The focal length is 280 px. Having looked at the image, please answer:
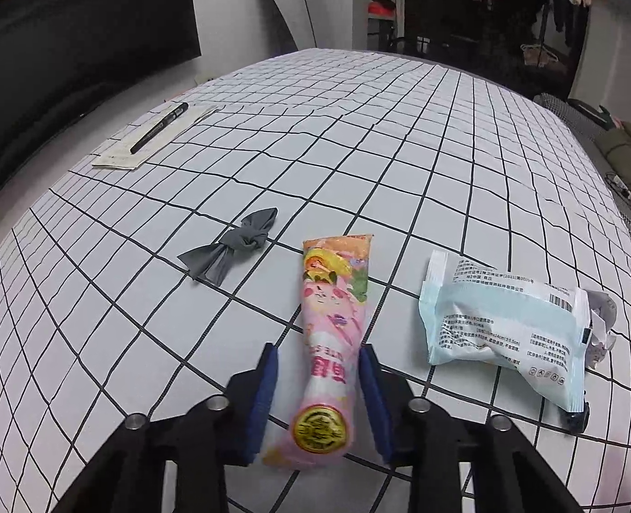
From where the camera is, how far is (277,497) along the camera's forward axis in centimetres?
8.8

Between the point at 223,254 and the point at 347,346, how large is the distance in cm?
9.3

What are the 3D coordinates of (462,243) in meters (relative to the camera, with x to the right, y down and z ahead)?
(0.105, -0.011, 0.181)

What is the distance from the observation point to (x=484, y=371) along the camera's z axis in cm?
12.2

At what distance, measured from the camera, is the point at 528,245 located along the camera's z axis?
17.9 cm

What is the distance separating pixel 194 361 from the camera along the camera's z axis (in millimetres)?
132

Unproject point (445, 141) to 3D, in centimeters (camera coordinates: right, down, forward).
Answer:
(15.1, -13.8, 28.4)

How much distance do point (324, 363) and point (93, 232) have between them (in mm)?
248

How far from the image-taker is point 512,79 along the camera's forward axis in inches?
87.07

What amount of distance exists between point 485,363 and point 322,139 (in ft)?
0.83

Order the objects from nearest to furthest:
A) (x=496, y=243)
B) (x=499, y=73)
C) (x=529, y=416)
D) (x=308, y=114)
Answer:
(x=529, y=416)
(x=496, y=243)
(x=308, y=114)
(x=499, y=73)

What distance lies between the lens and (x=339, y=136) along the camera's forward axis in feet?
0.92

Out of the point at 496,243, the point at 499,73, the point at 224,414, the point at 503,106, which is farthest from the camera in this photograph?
the point at 499,73

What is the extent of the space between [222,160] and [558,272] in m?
0.32

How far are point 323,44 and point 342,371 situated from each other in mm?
2396

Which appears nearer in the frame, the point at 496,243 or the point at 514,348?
the point at 514,348

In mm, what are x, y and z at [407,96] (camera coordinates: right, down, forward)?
(148, -267, 391)

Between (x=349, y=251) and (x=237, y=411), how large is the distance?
10.5cm

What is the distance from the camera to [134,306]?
0.15 metres

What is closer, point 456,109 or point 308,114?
point 308,114

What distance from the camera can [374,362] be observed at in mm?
100

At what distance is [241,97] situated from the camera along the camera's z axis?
1.319 ft

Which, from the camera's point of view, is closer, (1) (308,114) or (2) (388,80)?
(1) (308,114)
